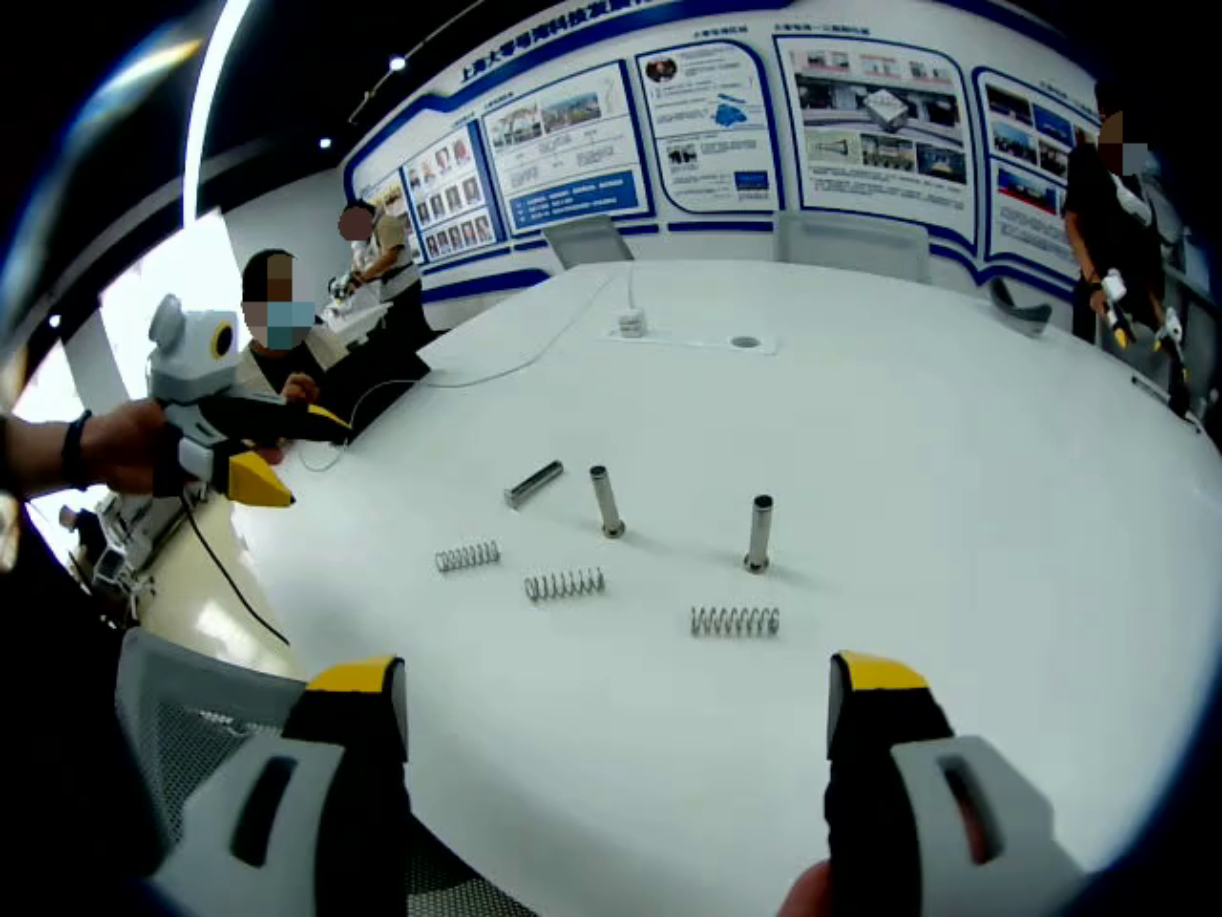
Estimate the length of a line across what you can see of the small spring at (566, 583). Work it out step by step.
Real size ~ 5.3 cm
Endpoints: (526, 588), (604, 579)
Size in the image = sqrt((604 - 526)**2 + (588 - 579)**2) = 79 px
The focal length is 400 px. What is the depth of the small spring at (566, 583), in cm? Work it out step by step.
Depth = focal length * real size / size in the image = 400 * 5.3 / 79 = 26.8 cm
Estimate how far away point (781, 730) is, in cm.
16.3
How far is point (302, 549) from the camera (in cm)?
34.1
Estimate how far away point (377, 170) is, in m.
2.532
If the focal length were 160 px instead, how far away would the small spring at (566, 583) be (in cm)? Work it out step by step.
Depth = focal length * real size / size in the image = 160 * 5.3 / 79 = 10.7 cm
